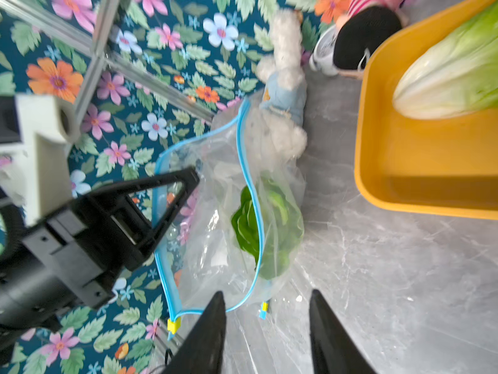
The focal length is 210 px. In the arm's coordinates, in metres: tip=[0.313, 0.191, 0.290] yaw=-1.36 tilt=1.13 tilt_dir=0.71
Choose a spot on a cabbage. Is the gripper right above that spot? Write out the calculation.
Cabbage: pixel (486, 68)
Where the gripper would land: (414, 297)
Error right in the picture: about 0.135 m
Error up in the picture: about 0.197 m
Picture right, in the arm's axes = (cos(yaw), sin(yaw)) = (cos(-1.36), sin(-1.36)) = (0.209, -0.978)
Picture up, in the arm's axes = (-sin(yaw), cos(yaw)) = (0.978, 0.209)
Move = error right * picture right + error up * picture up = 0.135 * (0.209, -0.978) + 0.197 * (0.978, 0.209) = (0.221, -0.091) m
New position = tip + move = (0.313, 0.191) + (0.221, -0.091) = (0.534, 0.100) m
Distance to move = sqrt(0.221^2 + (-0.091)^2) = 0.239 m
Lined up (within 0.02 m)? 0.239 >= 0.02, so no
